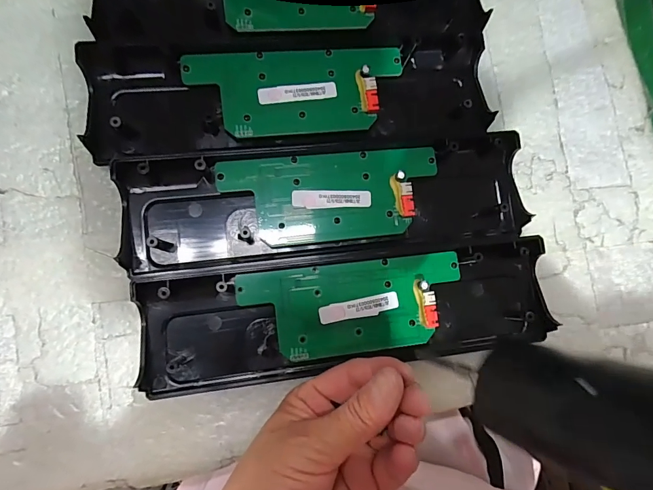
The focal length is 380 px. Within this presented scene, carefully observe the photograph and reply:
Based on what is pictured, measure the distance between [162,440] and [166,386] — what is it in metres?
0.032

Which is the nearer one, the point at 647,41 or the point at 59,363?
the point at 59,363

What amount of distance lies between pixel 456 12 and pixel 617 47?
130 millimetres

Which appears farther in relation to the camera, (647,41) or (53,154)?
(647,41)

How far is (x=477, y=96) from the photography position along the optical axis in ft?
0.838

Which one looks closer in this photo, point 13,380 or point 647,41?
point 13,380

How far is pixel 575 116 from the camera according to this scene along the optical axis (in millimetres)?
270

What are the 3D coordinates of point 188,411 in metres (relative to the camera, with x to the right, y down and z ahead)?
(-0.080, 0.097, 0.222)

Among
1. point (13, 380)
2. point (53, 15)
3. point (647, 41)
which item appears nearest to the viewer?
point (13, 380)

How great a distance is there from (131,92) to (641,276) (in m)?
0.360

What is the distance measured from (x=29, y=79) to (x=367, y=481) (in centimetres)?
29.9

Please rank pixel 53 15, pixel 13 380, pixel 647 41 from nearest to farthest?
pixel 13 380
pixel 53 15
pixel 647 41

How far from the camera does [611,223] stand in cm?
26.7

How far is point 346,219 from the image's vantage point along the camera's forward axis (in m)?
0.235

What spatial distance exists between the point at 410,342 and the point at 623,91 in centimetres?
24.3

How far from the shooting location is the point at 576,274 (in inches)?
10.22

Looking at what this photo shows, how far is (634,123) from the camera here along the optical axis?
275 mm

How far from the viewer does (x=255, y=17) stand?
0.789 feet

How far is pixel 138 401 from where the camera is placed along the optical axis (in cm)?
21.9

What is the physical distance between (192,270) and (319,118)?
12.2 centimetres

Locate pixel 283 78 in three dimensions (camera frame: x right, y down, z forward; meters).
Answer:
(-0.027, -0.105, 0.239)

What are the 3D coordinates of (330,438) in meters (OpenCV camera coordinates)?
(0.002, 0.084, 0.164)

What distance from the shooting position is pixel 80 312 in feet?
0.730
